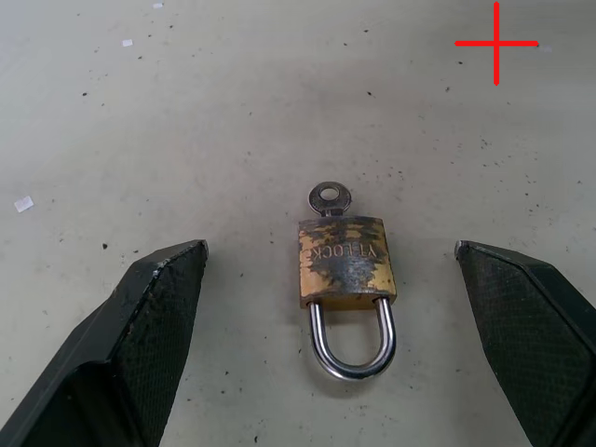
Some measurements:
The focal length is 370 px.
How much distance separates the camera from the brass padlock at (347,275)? around 90 millimetres
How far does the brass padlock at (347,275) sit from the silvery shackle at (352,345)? around 17 millimetres
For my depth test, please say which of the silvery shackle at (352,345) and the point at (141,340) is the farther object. the silvery shackle at (352,345)
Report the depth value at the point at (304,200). around 113 millimetres
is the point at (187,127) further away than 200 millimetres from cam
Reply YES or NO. NO
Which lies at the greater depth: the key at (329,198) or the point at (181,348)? the key at (329,198)
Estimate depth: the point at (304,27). around 167 millimetres
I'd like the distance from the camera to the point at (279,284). around 97 millimetres
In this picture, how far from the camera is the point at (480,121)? around 132 millimetres
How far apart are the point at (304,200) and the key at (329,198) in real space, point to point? around 7 millimetres
